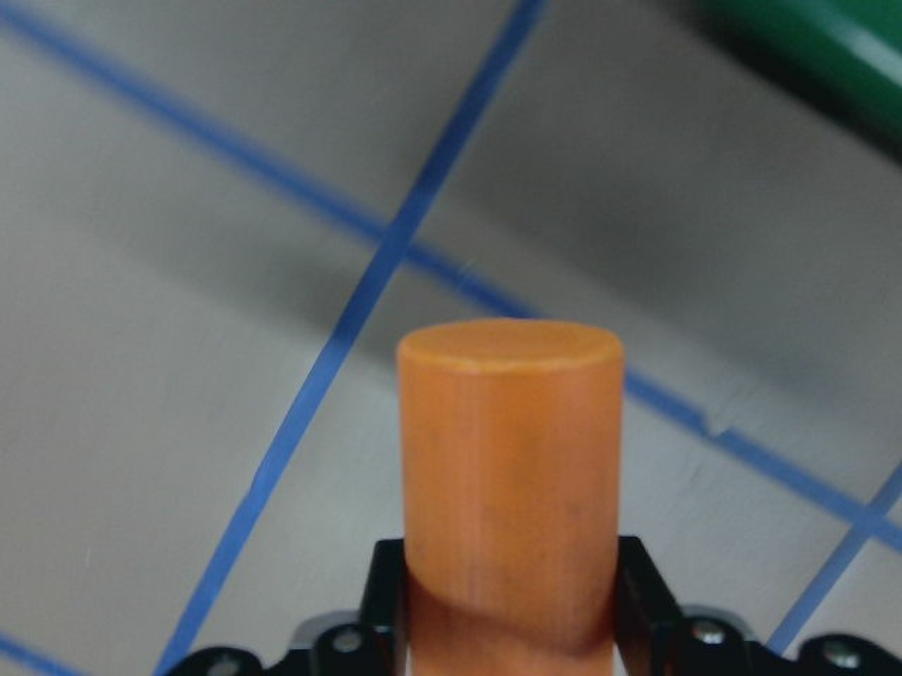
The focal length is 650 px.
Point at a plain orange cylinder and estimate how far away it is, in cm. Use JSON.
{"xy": [512, 402], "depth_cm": 12.1}
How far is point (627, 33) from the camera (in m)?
0.247
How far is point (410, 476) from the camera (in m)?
0.137
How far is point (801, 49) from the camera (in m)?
0.232
